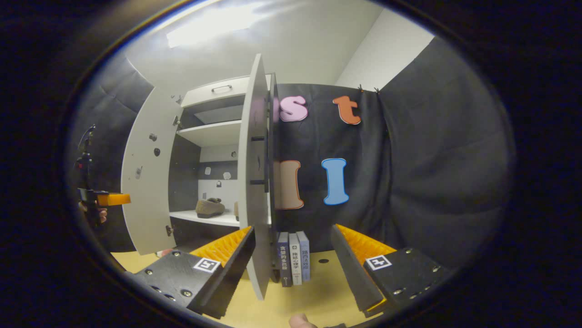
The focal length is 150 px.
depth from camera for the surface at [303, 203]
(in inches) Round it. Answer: Somewhere near 32 inches.
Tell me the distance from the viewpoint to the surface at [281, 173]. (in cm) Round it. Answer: I'd estimate 84 centimeters.
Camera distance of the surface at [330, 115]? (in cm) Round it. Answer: About 91 centimeters from the camera.
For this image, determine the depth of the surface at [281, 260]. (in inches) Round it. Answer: It's about 17 inches away.
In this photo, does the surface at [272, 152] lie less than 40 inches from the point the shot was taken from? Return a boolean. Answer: True
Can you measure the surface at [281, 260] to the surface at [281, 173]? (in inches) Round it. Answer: The distance is about 21 inches.
